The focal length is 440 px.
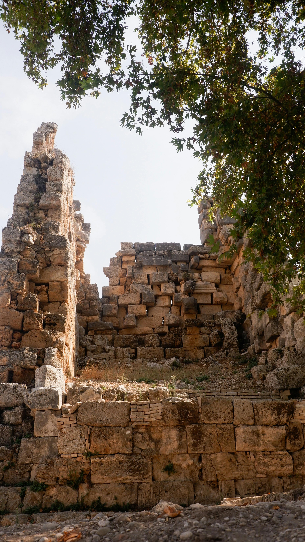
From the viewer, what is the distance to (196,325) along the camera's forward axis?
12891 mm

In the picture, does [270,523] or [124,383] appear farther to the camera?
[124,383]

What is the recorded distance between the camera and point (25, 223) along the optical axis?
10156 millimetres

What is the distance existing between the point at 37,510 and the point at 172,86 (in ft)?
21.4

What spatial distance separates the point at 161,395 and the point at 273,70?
5.27m

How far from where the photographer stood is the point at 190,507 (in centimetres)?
532

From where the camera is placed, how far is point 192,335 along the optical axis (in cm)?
1286

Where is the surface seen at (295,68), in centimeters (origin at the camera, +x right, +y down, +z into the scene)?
(207, -294, 638)

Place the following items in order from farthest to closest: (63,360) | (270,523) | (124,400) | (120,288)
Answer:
(120,288) → (63,360) → (124,400) → (270,523)

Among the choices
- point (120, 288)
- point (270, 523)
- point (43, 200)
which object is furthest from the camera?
point (120, 288)

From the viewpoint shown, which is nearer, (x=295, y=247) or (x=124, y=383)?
(x=295, y=247)

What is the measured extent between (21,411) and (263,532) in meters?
4.47

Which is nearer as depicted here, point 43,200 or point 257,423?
point 257,423

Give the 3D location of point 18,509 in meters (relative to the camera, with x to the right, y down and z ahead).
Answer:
(-1.84, 3.27, 6.04)

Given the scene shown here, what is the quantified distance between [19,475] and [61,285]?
401cm

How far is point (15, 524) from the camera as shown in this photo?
5.48 m

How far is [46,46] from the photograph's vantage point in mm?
7141

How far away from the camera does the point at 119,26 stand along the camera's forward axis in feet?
22.7

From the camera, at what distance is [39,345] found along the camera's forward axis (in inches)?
339

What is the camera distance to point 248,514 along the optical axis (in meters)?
4.56

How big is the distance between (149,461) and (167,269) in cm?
852

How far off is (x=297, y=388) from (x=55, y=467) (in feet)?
14.4

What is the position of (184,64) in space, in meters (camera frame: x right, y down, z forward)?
(0.55, -3.54, 7.53)
